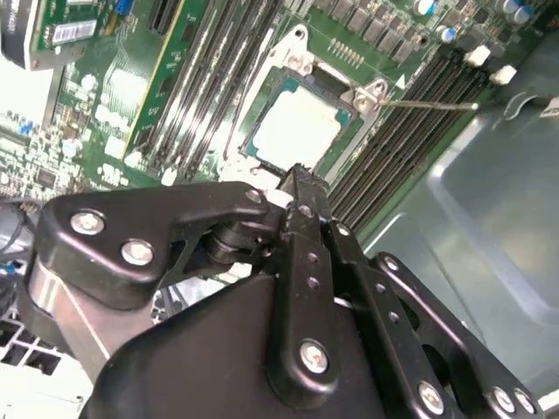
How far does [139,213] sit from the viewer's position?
0.259 feet

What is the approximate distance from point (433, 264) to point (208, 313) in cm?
16.4

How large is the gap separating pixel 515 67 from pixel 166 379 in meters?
0.24

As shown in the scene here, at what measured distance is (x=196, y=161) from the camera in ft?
0.74

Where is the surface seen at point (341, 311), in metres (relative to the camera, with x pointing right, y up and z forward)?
(0.016, -0.027, 0.089)

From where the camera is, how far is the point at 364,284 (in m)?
0.09

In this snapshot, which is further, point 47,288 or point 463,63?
point 463,63

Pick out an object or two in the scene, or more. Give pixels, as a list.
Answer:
- thin lever rod [428,105]

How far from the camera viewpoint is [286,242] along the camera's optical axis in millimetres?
97

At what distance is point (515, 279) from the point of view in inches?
5.93

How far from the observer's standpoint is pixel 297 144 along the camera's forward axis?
8.39 inches

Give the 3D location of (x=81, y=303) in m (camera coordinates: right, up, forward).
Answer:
(-0.036, -0.018, 0.063)

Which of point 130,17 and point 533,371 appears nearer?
point 533,371

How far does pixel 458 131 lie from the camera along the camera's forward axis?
21.8cm

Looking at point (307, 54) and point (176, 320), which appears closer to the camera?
point (176, 320)

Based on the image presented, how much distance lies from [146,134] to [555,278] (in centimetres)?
21.1

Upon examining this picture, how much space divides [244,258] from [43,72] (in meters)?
0.17

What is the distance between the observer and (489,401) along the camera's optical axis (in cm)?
7.9
